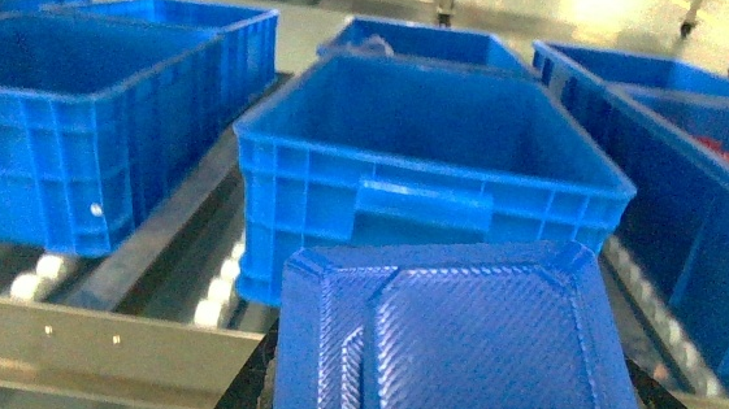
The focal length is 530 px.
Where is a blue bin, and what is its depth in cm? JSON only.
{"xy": [425, 391], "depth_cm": 6.2}
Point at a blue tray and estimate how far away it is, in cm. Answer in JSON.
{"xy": [373, 40], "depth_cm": 101.0}
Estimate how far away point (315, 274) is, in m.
0.069
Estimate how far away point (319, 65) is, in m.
0.685
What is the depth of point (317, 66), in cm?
68.3
